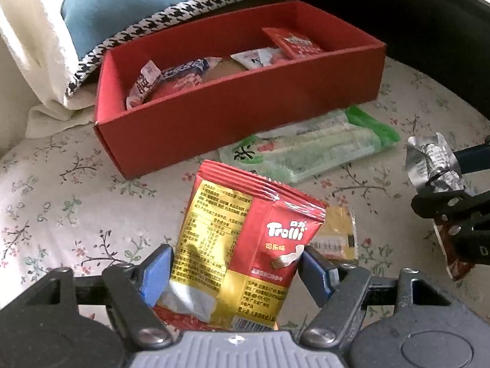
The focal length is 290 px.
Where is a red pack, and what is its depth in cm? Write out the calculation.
Location: (247, 228)
Edges: (178, 238), (293, 277)
Size in the image = √((293 - 178)² + (277 - 238)²) = 121 px
Physical size ≈ 6.3 cm
Distance = focal length · physical size / size in the image = 290 · 6.3 / 121 = 15.1 cm
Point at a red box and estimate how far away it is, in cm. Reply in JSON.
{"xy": [206, 117], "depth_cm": 23.8}
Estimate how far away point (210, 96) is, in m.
0.224
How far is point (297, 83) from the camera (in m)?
0.241
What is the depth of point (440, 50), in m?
0.262
